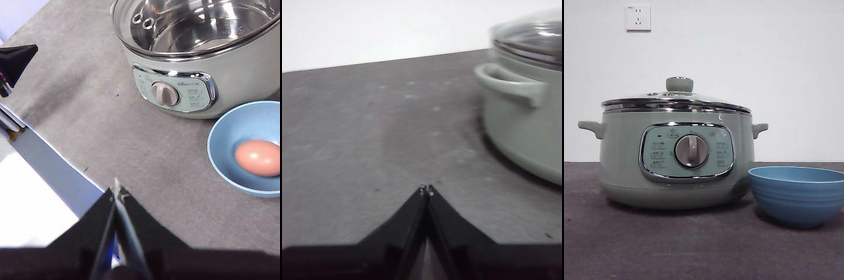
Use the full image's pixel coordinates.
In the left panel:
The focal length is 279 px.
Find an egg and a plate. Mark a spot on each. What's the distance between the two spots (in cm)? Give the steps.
Egg: pixel (262, 157), depth ≈ 32.5 cm
Plate: pixel (233, 126), depth ≈ 35.8 cm
Gap in the image plane ≈ 4.3 cm
Depth gap = 35.8 − 32.5 = 3.3 cm
Straight-line distance = √(gap in the image plane² + depth gap²) = √(4.3² + 3.3²) = 5.4 cm
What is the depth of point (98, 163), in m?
0.453
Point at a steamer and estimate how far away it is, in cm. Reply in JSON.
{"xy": [242, 85], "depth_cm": 33.7}
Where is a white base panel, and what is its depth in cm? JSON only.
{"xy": [7, 208], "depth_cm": 47.9}
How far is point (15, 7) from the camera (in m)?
1.350
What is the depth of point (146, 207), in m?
0.382
